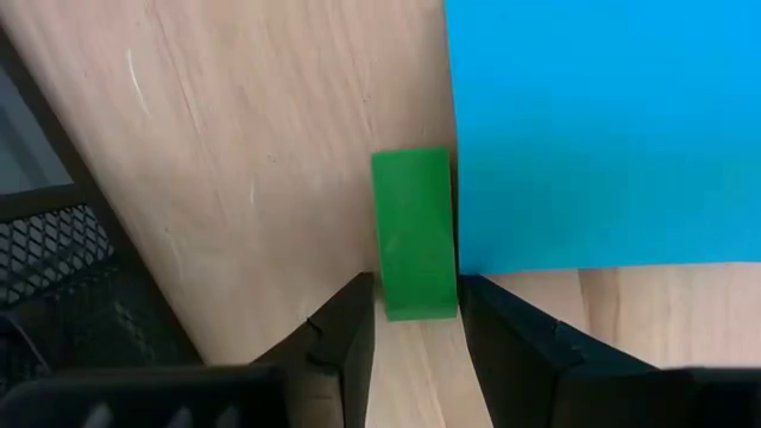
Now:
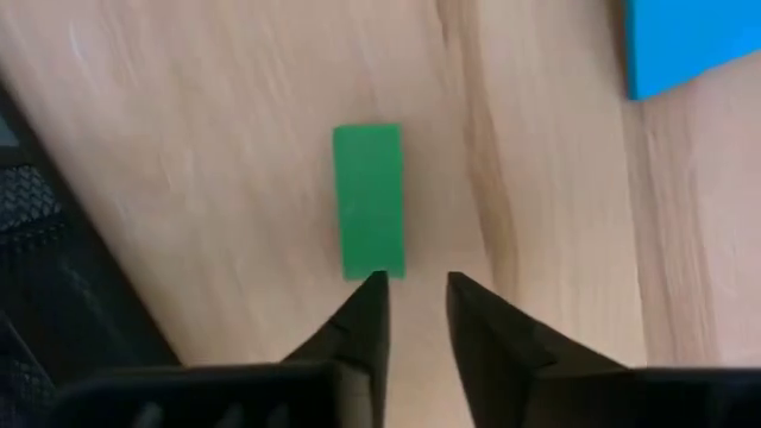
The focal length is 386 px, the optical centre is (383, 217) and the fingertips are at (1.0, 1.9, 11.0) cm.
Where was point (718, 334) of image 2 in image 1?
out of view
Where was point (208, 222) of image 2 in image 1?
[266, 263]
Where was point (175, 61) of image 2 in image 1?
[238, 88]
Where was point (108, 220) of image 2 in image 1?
[163, 262]
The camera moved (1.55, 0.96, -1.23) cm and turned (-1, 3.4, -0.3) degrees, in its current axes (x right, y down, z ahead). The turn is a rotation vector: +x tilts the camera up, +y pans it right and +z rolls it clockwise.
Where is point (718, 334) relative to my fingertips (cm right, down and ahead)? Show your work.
Match in image 1: out of view, so can't triangulate
Estimated depth ≈ 12.3 cm
Right of the camera = (x - centre x) * depth / focal length = (718 - 383) * 12.3 / 386 = 10.7 cm
Down from the camera = (y - centre y) * depth / focal length = (334 - 217) * 12.3 / 386 = 3.7 cm
Offset = (right, down, depth) - fingertips = (10.7, 3.7, 12.3) - (1.0, 1.9, 11.0) = (9.7, 1.8, 1.3) cm
Would the fingertips close on that exact spot? no
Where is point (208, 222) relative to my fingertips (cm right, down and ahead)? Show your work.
Match in image 1: (266, 263)
Lens distortion: small
Without the rotation = (266, 263) rotated by (1, -3.4, 0.3) degrees = (241, 256)
Disparity in y = 256 - 222 = 34 px
Pixels from centre = 256 - 217 = 39 px
Depth = (focal length * move down - pixels from centre * move ahead) / disparity = (386 * 0.96 - 39 * (-1.23)) / 34 = (370.56 - (-47.97)) / 34 = 418.53 / 34 = 12.3 cm
Right of the camera = (x - centre x) * depth / focal length = (208 - 383) * 12.3 / 386 = -5.6 cm
Down from the camera = (y - centre y) * depth / focal length = (222 - 217) * 12.3 / 386 = 0.2 cm
Offset = (right, down, depth) - fingertips = (-5.6, 0.2, 12.3) - (1.0, 1.9, 11.0) = (-6.6, -1.7, 1.3) cm
Would the fingertips close on that exact spot? no
